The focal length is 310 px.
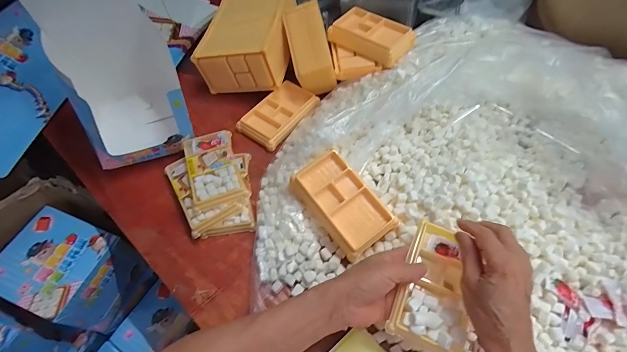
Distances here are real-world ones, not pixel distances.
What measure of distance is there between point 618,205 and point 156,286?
31.47 inches

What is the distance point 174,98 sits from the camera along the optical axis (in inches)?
17.05

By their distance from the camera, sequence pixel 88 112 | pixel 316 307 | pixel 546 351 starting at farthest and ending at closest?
pixel 88 112, pixel 546 351, pixel 316 307

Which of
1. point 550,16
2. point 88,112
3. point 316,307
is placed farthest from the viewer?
point 550,16

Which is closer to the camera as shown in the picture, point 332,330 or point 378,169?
point 332,330

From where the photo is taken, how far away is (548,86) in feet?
1.84

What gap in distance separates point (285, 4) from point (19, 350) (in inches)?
28.34

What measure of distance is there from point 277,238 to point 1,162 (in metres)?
0.60

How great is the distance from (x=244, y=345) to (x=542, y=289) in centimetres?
35.8

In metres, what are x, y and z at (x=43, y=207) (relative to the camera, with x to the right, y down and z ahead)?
(-0.485, 0.056, 0.564)

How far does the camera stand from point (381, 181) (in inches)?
19.14

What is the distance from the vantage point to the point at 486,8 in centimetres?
64.4

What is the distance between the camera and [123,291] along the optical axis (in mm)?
606

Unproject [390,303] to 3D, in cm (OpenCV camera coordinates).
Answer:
(8.6, 14.2, 35.1)

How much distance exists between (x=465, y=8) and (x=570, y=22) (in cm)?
25.3

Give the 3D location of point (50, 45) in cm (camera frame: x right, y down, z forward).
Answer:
(-35.6, -17.7, 42.5)

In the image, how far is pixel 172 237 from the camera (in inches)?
17.56

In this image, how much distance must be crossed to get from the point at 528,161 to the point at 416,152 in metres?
0.18

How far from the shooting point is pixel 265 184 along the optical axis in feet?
1.58

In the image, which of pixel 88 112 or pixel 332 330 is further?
pixel 88 112

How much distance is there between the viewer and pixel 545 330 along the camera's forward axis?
0.38m

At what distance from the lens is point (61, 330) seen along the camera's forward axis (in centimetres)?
54.0
